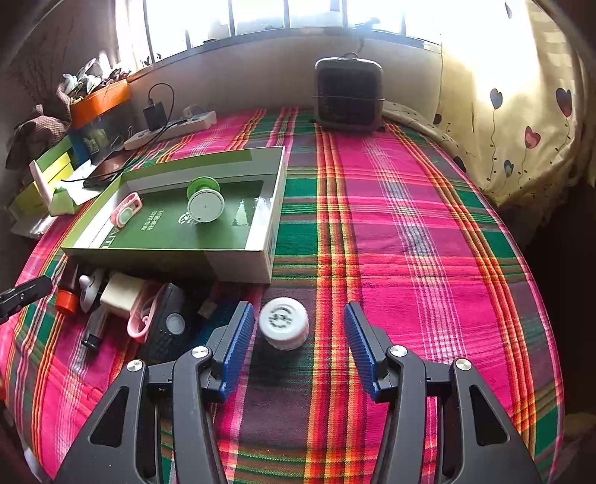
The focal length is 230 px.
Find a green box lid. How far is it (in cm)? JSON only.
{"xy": [238, 261], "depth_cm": 13.8}
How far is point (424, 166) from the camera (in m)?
0.266
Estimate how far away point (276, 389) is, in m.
0.111
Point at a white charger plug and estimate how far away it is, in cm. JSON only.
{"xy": [119, 294], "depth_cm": 13.2}
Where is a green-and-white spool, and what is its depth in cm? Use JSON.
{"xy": [205, 201], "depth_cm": 18.8}
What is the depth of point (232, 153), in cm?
23.2
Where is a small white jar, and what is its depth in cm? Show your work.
Pixel: (284, 323)
Edges: (258, 326), (308, 321)
Apparent size = sqrt((308 - 258)**2 + (326 - 321)**2) = 50 px
Real size ~ 2.7 cm
Distance = focal length * real size / apparent size = 230 * 2.7 / 50 = 12.4 cm
